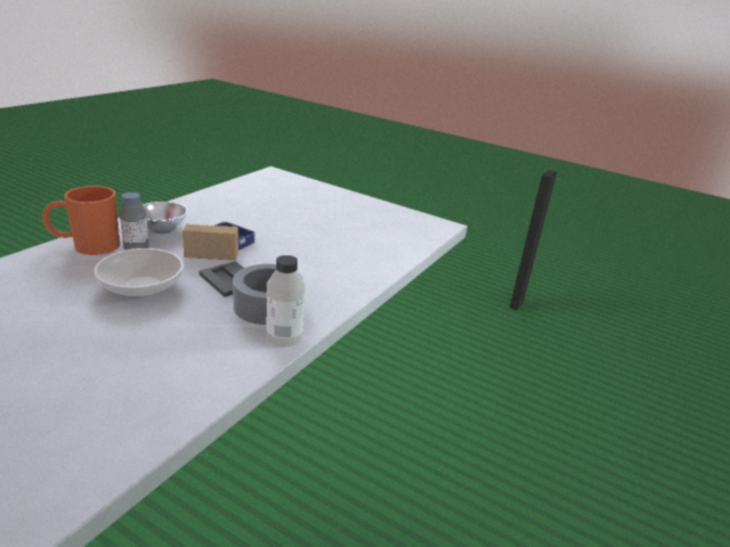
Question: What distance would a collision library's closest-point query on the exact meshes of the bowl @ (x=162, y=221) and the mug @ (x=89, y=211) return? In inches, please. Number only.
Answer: 1.6

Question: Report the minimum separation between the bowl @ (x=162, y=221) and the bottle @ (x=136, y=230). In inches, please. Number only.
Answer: 0.4

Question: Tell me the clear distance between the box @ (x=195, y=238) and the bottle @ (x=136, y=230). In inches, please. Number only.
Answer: 2.8

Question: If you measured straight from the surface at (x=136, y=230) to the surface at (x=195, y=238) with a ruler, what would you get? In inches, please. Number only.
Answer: 4.2

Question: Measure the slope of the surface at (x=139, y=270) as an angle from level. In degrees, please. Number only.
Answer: 31

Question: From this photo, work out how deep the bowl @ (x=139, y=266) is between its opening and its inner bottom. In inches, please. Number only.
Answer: 1.4

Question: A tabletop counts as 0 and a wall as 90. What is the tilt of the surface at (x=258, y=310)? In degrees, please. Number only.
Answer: 90

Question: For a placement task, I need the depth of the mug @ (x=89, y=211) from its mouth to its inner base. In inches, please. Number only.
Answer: 3.8

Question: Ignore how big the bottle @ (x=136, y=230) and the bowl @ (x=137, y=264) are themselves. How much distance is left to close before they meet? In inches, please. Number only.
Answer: 2.6

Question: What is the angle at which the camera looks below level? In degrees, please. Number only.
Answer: 28

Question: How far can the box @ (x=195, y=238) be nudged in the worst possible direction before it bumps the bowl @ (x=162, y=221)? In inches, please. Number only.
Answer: 2.2

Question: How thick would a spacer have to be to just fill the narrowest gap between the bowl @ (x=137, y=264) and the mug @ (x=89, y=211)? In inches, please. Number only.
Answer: 3.0

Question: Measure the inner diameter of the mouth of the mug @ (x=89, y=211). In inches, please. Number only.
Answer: 2.9

